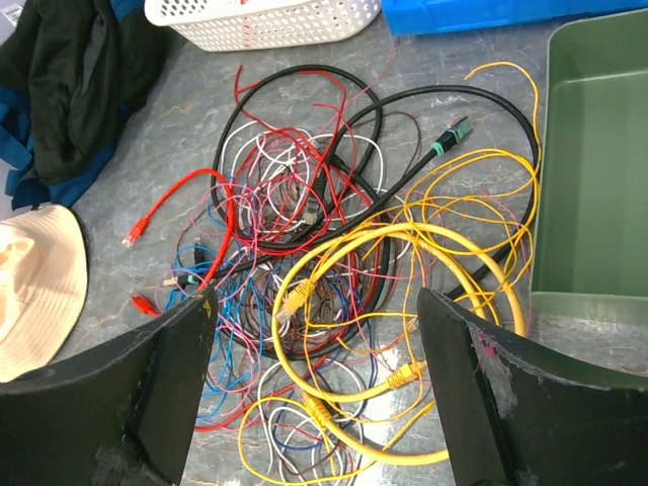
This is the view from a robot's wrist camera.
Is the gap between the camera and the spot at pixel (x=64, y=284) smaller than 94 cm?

Yes

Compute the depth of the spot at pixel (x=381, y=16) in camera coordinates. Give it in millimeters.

About 442 mm

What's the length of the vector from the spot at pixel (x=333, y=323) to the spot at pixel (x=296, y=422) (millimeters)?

About 89 mm

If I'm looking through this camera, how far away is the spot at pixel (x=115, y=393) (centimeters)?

About 7.6 cm

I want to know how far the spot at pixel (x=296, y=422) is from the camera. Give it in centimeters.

About 33.3 cm

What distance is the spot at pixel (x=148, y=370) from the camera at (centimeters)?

About 9.0 cm

